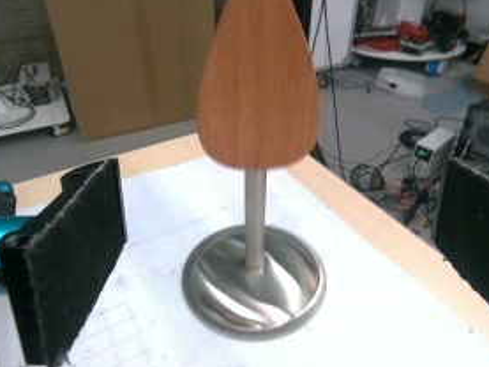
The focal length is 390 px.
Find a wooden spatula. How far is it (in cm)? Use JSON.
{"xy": [258, 115], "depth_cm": 23.9}
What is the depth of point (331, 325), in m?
0.351
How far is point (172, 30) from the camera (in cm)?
178.6
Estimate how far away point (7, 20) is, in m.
2.095
